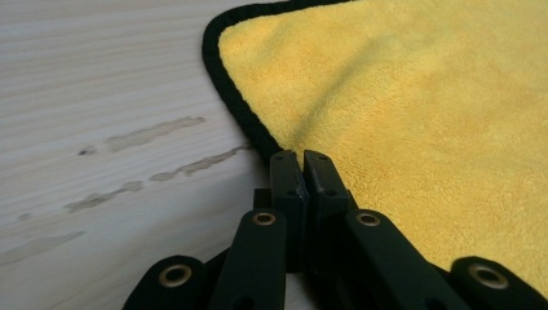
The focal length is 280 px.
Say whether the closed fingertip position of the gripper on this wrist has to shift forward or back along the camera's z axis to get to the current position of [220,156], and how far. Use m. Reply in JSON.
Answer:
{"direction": "forward", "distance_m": 0.020}

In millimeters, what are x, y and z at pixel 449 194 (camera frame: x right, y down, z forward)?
(79, 18, 126)

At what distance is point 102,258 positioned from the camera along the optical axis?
10.5 centimetres

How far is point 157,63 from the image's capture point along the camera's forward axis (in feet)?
0.504

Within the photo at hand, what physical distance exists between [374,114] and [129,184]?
123 mm

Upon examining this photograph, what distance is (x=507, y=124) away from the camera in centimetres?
17.2

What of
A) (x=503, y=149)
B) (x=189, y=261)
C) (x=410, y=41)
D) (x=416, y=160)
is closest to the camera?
(x=189, y=261)

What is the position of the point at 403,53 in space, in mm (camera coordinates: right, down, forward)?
(84, -66, 181)

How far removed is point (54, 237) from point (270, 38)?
147 millimetres

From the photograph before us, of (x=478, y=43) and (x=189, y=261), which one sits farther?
(x=478, y=43)

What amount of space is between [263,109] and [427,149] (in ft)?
0.288

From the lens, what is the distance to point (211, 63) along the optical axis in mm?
158

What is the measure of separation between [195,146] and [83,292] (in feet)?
0.231

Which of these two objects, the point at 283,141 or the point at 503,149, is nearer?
the point at 283,141

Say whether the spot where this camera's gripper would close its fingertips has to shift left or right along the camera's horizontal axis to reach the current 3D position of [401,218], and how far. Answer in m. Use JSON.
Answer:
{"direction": "right", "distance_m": 0.042}

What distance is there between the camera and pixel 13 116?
0.413 feet

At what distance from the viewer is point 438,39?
0.202m

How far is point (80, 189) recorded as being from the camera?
11.6cm

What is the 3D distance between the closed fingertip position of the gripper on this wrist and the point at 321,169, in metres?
0.025

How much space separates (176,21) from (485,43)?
0.743ft

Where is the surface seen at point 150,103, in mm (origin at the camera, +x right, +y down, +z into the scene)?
(-62, -26, 141)

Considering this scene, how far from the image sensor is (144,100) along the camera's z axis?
0.141 metres

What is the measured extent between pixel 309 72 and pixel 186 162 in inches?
3.41

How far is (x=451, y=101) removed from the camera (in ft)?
0.569

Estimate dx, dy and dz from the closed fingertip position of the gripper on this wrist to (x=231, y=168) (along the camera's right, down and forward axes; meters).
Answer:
(-0.029, -0.001, 0.018)

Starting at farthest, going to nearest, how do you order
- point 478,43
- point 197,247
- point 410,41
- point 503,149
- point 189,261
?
1. point 478,43
2. point 410,41
3. point 503,149
4. point 197,247
5. point 189,261

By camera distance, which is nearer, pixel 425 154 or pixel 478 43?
pixel 425 154
